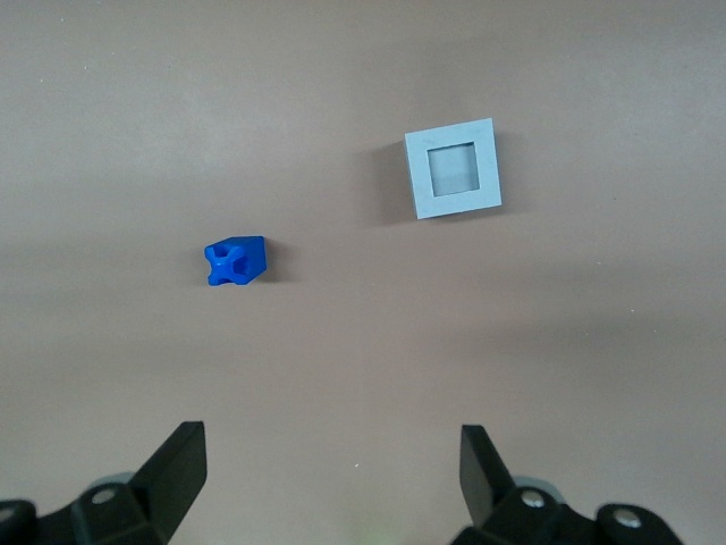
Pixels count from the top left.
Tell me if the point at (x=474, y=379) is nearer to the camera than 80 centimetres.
Yep
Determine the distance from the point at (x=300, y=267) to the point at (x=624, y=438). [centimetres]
50.6 centimetres
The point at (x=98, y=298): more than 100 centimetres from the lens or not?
Nope
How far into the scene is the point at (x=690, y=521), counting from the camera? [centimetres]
62.5 centimetres
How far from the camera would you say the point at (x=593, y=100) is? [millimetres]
513 millimetres
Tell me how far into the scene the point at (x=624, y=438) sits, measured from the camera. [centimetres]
60.3 centimetres
